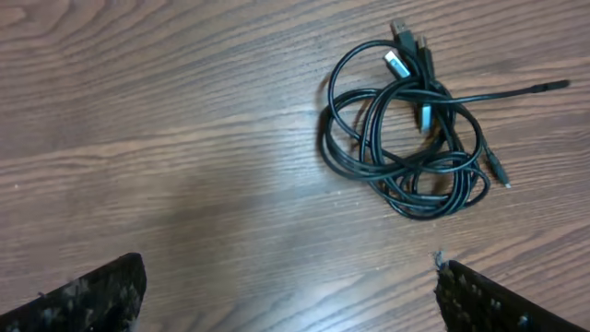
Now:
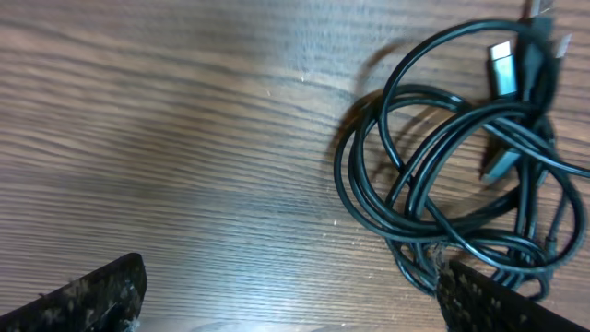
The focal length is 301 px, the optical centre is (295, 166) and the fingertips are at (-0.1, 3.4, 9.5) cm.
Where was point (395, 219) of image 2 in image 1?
[369, 168]
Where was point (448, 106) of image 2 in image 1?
[371, 95]
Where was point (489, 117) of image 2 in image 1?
[395, 91]
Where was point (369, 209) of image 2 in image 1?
[351, 169]
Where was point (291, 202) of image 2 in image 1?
[306, 188]
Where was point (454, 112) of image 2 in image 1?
[375, 97]
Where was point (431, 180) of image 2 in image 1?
[379, 136]
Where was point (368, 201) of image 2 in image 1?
[348, 164]
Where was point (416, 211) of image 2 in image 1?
[379, 160]
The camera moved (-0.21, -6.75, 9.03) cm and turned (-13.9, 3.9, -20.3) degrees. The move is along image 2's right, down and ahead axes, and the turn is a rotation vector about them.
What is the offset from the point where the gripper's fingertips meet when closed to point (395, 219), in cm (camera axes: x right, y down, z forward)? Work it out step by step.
In image 1: (369, 168)
Lens distortion: small
With the camera's turn undone = (369, 168) rotated by (13.9, -3.9, 20.3) degrees = (357, 118)
Parallax in y = 118 - 219 = -101 px
Pixels from centre = 118 - 166 = -48 px
Depth = (focal length × move down - pixels from centre × move ahead) / parallax = (301 × (-6.75) - (-48) × 9.03) / (-101) = (-2031.75 - (-433.44)) / (-101) = -1598.31 / (-101) = 15.8 cm
Right of the camera = (x - centre x) × depth / focal length = (395 - 295) × 15.8 / 301 = 5.2 cm
Down from the camera = (y - centre y) × depth / focal length = (219 - 166) × 15.8 / 301 = 2.8 cm
From the fingertips = (right, down, depth) - fingertips = (5.2, 2.8, 15.8) - (-0.1, 3.4, 9.5) = (5.3, -0.6, 6.3) cm
Would the fingertips close on that exact spot? no
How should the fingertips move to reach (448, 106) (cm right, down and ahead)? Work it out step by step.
In image 1: (371, 95)
Lens distortion: small
With the camera's turn undone = (371, 95) rotated by (13.9, -3.9, 20.3) degrees = (389, 46)
Parallax in y = 46 - 106 = -60 px
Pixels from centre = 46 - 166 = -120 px
Depth = (focal length × move down - pixels from centre × move ahead) / parallax = (301 × (-6.75) - (-120) × 9.03) / (-60) = (-2031.75 - (-1083.6)) / (-60) = -948.15 / (-60) = 15.8 cm
Right of the camera = (x - centre x) × depth / focal length = (448 - 295) × 15.8 / 301 = 8.0 cm
Down from the camera = (y - centre y) × depth / focal length = (106 - 166) × 15.8 / 301 = -3.1 cm
From the fingertips = (right, down, depth) - fingertips = (8.0, -3.1, 15.8) - (-0.1, 3.4, 9.5) = (8.1, -6.5, 6.3) cm
Would the fingertips close on that exact spot? no
